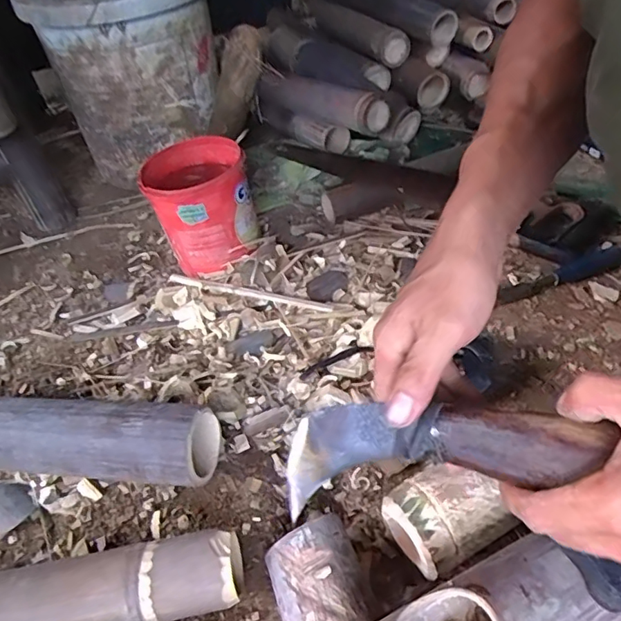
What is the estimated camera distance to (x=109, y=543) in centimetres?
48.7

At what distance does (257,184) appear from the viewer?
902 millimetres

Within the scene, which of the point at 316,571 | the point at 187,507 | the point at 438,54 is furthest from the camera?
the point at 438,54

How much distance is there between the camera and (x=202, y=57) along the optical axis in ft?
2.843

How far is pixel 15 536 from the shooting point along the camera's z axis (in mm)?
501

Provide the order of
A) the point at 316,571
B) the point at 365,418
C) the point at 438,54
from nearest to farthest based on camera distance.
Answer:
the point at 365,418 → the point at 316,571 → the point at 438,54

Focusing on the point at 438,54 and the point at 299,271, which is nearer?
the point at 299,271

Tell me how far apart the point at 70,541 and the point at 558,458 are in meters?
0.442

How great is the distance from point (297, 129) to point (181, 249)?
0.365m

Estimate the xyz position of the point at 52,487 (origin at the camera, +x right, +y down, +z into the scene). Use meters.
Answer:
(-0.260, 0.178, 0.528)

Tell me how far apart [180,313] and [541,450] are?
0.518 metres

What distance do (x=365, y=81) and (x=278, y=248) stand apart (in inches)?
18.09

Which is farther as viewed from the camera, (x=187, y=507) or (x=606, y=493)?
(x=187, y=507)

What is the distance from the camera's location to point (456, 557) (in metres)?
0.413

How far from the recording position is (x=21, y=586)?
40.9 centimetres

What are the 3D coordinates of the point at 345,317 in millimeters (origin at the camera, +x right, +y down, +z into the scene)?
(45, 8, 672)

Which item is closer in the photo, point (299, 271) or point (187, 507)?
point (187, 507)

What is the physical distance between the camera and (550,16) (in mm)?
341

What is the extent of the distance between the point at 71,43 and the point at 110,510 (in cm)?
63.4

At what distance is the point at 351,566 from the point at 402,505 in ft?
0.202

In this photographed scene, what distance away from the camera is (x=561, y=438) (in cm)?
26.9

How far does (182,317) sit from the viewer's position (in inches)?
27.20

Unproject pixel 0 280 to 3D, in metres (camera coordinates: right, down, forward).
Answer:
(-0.475, -0.046, 0.802)
